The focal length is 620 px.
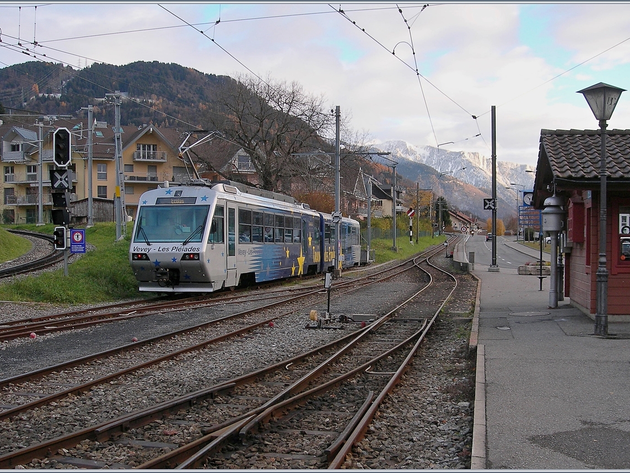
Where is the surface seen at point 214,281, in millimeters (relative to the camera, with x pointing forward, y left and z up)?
(16814, 2737, -1232)

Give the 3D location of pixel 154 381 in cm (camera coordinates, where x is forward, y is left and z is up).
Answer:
(800, 209, -188)

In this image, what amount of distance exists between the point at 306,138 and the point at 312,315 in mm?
31903

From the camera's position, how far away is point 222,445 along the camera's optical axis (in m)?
5.50

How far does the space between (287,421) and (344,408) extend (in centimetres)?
88

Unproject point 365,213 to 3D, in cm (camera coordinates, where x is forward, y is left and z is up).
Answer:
(7868, -647, 289)

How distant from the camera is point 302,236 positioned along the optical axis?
969 inches

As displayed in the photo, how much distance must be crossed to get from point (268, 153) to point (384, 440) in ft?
129

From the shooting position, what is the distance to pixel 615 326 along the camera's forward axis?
38.0 feet

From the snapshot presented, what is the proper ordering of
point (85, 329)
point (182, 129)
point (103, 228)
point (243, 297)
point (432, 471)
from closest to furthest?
point (432, 471) < point (85, 329) < point (243, 297) < point (103, 228) < point (182, 129)

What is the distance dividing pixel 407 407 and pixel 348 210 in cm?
5964

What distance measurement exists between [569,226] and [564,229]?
3.56ft

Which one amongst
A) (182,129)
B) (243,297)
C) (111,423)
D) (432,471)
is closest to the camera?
(432,471)

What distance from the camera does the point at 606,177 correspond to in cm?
1058

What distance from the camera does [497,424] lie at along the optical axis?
6019 millimetres

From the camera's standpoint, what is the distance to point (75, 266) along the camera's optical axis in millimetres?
21144

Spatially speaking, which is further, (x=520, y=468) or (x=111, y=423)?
(x=111, y=423)

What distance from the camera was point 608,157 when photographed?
11716 millimetres

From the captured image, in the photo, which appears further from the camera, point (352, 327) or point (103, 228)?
point (103, 228)

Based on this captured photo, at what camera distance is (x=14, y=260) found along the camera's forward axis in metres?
26.4

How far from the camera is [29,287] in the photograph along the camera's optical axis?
16.3 metres

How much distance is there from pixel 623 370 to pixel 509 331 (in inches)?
142

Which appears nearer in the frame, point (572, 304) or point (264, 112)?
point (572, 304)
